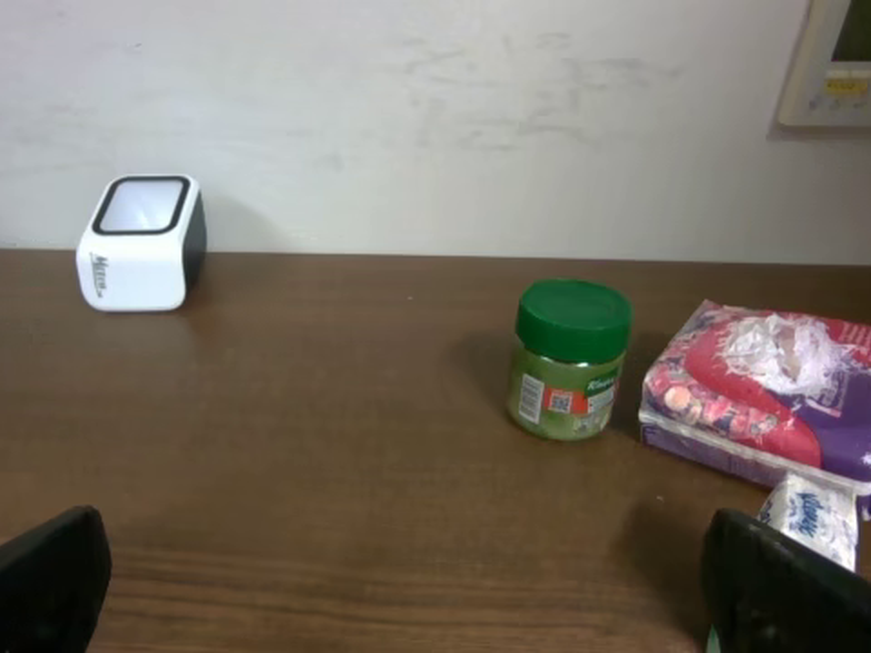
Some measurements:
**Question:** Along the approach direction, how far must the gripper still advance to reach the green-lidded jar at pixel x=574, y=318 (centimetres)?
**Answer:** approximately 23.3 centimetres

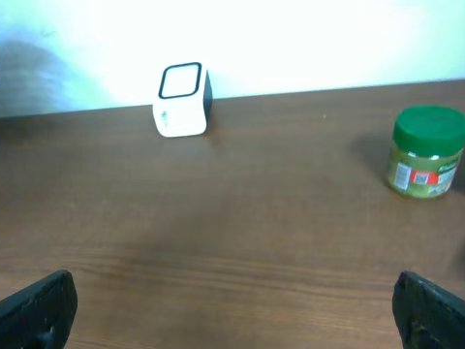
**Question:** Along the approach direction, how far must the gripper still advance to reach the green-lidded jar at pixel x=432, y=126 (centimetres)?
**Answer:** approximately 23.3 centimetres

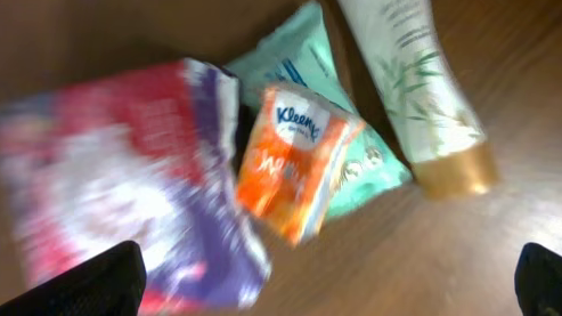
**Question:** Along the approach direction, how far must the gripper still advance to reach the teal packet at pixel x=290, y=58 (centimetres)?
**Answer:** approximately 14.2 centimetres

